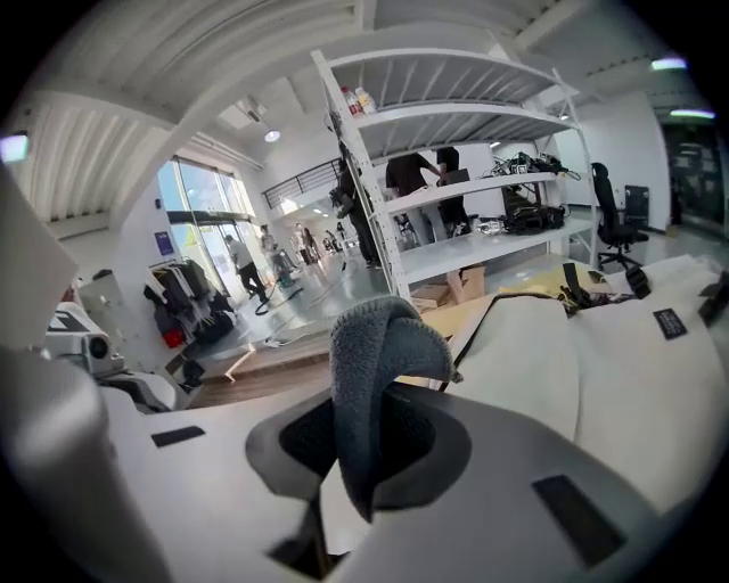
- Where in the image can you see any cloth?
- (375,342)
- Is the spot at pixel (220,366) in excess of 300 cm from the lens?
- nope
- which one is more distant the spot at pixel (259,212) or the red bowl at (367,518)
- red bowl not visible
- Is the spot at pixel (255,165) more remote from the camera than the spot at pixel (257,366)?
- yep
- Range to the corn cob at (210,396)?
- not in frame
